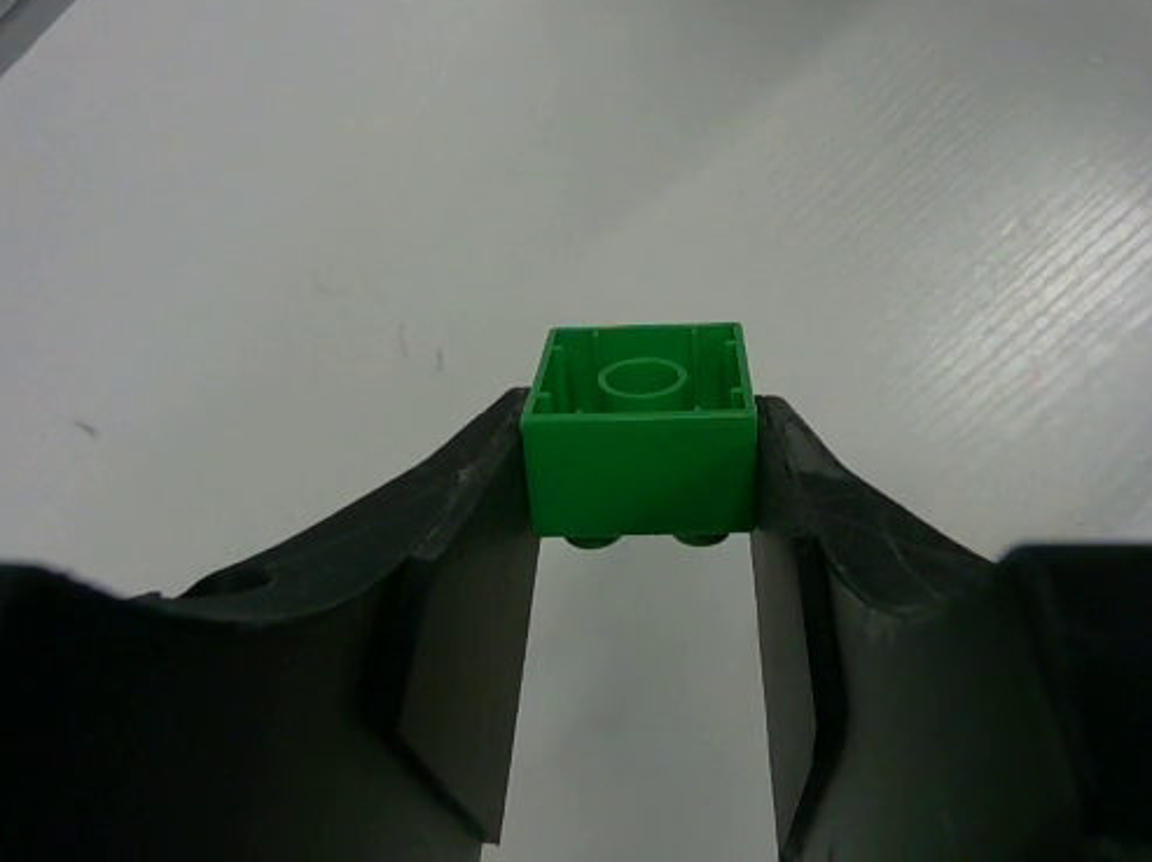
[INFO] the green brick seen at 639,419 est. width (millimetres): 31
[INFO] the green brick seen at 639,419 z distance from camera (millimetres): 124
